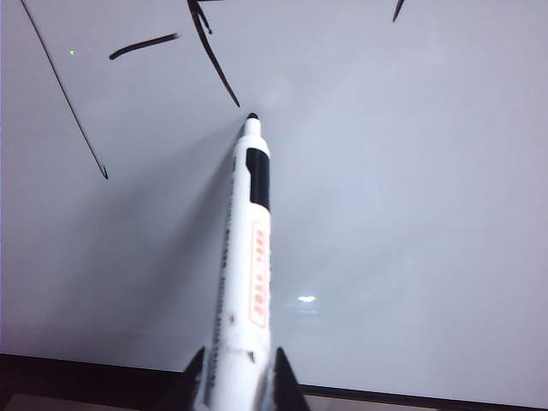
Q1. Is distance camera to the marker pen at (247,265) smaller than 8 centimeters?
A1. No.

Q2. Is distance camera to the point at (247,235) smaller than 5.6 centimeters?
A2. No.

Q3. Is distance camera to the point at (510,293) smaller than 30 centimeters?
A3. Yes.

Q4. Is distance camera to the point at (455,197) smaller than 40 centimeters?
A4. Yes.

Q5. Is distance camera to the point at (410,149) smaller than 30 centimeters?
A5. Yes.

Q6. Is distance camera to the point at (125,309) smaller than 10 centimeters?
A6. No.

